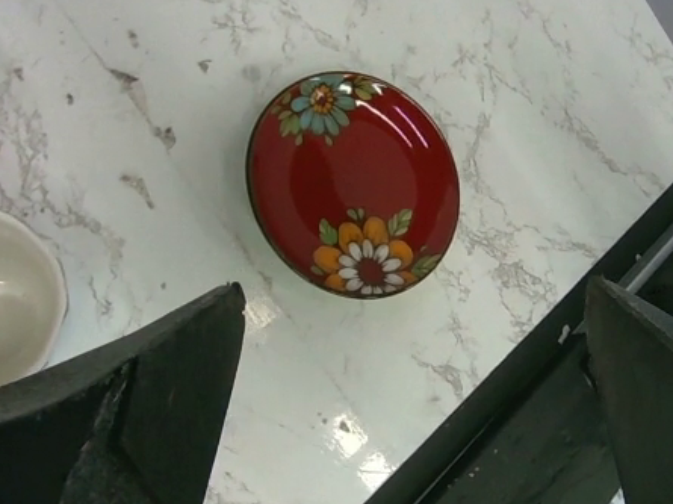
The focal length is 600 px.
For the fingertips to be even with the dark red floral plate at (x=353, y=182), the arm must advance 206 mm.
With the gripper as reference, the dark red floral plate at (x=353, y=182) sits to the left.
